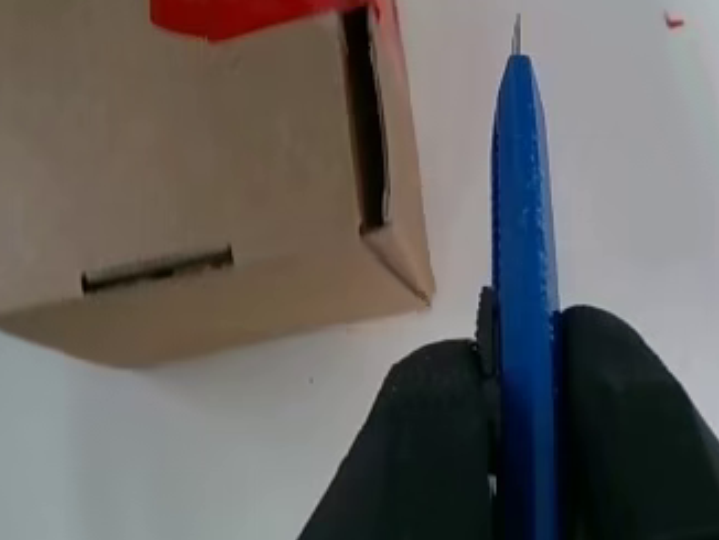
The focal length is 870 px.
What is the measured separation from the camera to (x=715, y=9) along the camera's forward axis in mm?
219

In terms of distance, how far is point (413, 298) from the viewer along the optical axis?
213 mm

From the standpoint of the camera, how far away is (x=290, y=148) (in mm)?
184

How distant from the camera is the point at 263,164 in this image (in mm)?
185

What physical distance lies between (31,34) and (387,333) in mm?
110

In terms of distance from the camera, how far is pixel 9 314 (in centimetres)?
19.3

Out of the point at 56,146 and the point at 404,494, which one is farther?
the point at 56,146

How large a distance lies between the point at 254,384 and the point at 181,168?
0.221ft

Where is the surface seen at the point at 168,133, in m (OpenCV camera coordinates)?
(-0.041, -0.030, 0.195)

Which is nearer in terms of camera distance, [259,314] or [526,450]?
[526,450]

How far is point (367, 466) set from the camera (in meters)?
0.07

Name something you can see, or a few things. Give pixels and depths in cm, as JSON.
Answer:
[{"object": "box", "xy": [157, 139], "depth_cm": 19.6}]

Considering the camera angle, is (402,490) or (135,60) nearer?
(402,490)

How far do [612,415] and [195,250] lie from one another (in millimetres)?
129

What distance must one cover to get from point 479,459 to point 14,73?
178mm

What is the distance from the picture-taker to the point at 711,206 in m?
0.21

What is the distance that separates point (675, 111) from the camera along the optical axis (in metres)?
0.21

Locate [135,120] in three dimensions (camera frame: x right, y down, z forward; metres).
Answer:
(-0.049, -0.033, 0.199)
